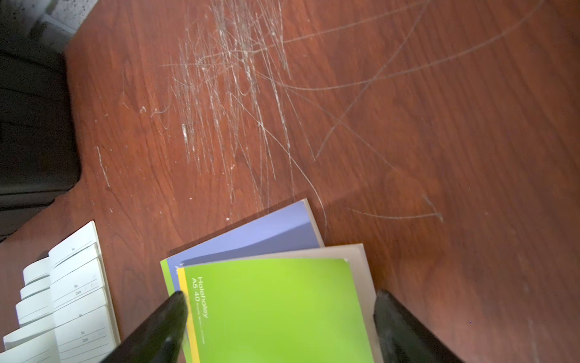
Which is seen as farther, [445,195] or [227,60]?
[227,60]

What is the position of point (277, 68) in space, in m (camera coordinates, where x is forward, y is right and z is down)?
(0.146, -0.009, -0.072)

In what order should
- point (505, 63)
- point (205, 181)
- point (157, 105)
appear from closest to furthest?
point (505, 63), point (205, 181), point (157, 105)

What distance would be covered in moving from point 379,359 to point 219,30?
0.734 ft

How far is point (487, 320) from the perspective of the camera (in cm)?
10.1

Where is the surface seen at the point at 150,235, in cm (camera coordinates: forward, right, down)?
(20.6, -13.6, 4.9)

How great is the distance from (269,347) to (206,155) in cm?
13.6

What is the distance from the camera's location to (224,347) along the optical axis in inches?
6.20

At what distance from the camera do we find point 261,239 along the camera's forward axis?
0.493 ft

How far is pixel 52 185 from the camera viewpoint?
0.25m

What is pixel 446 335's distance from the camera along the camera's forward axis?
0.11 meters

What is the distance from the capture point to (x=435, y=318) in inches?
4.32

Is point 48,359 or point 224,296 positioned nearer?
point 224,296

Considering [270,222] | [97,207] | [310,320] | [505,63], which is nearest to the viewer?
[505,63]

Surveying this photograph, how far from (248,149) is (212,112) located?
4.6 centimetres

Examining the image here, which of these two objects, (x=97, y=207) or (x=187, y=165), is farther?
(x=97, y=207)

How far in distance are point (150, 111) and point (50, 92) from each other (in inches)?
7.15

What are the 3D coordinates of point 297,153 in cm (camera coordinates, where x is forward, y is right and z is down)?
(14.0, 0.5, -1.7)

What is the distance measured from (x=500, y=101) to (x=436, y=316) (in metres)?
0.10

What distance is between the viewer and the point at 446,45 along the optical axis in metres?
0.11

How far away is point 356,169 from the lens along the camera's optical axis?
0.12 meters

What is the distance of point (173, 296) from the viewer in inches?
3.44

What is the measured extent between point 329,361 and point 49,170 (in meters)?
0.34
